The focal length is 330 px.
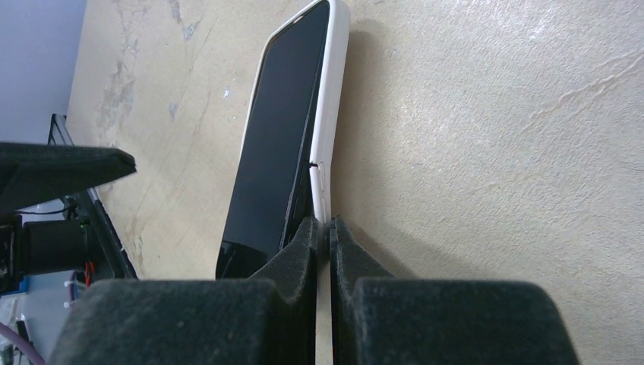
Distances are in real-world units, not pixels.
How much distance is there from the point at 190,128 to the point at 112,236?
207mm

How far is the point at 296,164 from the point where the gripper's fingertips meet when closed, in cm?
2.9

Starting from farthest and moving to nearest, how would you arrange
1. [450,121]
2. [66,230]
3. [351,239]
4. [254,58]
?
[66,230] → [254,58] → [450,121] → [351,239]

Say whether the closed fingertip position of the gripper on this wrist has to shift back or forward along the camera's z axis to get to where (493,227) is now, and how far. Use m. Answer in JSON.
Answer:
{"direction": "back", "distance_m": 0.021}

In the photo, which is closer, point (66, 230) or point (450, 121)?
point (450, 121)

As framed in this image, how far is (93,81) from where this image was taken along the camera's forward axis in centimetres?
44.7

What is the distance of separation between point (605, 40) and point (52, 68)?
26.99 inches

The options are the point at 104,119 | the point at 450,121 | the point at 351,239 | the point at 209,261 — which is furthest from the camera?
the point at 104,119

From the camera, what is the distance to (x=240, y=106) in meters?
0.234

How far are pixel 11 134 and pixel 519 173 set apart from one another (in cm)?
73.7

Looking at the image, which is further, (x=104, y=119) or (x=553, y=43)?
(x=104, y=119)

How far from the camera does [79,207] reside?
17.20 inches

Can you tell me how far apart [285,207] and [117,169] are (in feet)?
0.228

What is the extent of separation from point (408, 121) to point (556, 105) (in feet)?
0.186

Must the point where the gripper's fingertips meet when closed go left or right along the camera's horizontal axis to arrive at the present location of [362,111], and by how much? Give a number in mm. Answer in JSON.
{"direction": "right", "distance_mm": 19}

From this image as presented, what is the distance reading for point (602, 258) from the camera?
10.8 cm

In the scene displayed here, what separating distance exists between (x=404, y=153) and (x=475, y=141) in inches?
1.25

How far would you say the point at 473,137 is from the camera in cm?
13.4

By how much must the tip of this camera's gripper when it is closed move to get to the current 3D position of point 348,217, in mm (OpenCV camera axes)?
(12, 0, 23)

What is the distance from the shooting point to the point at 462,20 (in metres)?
0.137

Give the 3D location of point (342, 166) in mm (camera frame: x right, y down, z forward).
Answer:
(7, -11, 176)

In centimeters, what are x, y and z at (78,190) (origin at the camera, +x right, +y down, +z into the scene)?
(-10.4, 0.1, 13.5)

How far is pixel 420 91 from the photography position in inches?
5.86

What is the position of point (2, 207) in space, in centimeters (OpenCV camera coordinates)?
(-12.6, 0.7, 12.6)

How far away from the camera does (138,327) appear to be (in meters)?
0.032

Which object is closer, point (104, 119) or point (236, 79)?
point (236, 79)

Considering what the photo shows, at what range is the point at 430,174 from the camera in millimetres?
145
